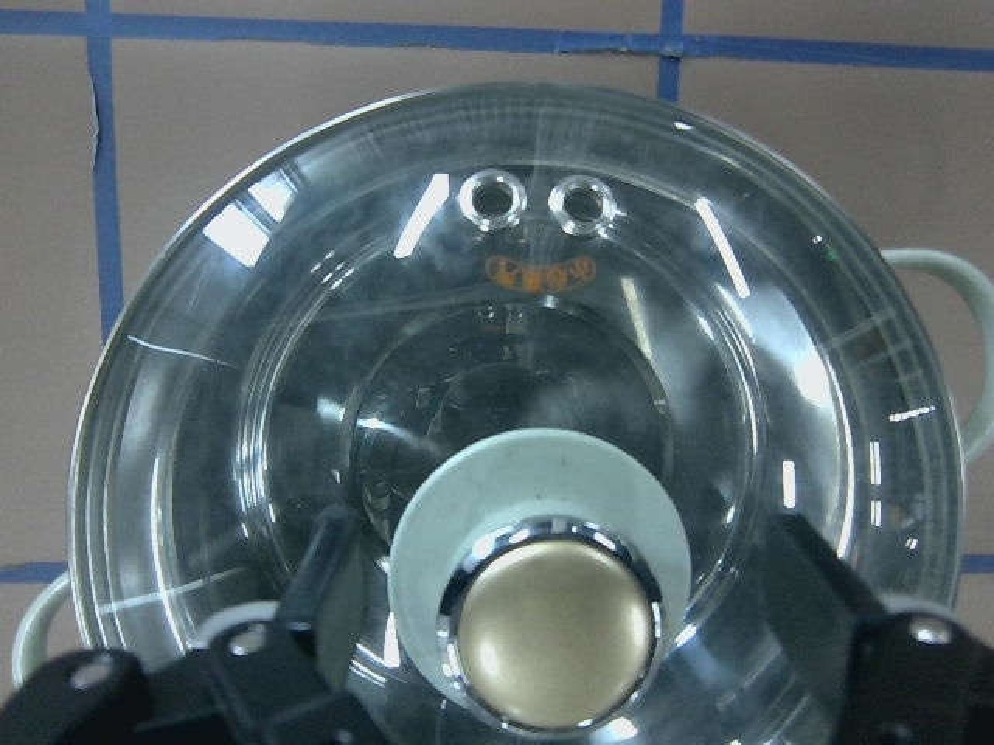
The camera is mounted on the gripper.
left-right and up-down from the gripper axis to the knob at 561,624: left by 0.1 cm / down by 0.4 cm
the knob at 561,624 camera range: 13.6 cm
